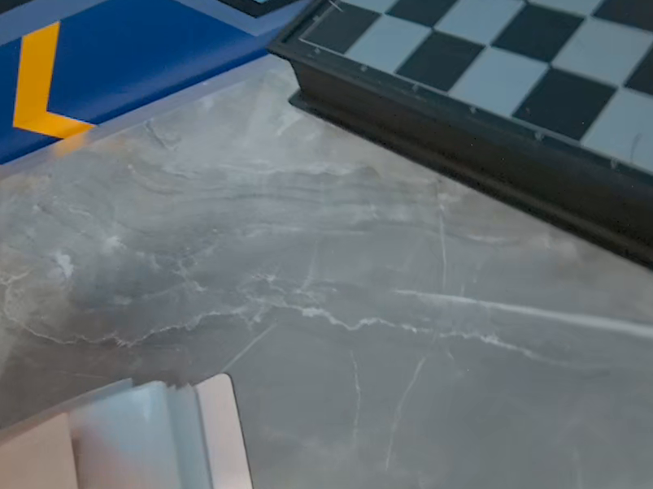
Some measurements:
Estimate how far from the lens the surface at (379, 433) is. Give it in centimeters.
22.7 cm.
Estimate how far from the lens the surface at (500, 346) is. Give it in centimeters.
22.9 cm.
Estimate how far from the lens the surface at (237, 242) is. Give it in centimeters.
32.2 cm.
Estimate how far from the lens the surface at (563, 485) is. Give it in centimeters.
18.8 cm.
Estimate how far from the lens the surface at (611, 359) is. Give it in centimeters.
20.8 cm.
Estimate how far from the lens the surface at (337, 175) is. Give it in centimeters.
32.5 cm.
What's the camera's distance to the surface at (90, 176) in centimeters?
40.3 cm.
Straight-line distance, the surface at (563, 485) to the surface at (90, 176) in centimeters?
34.7 cm.
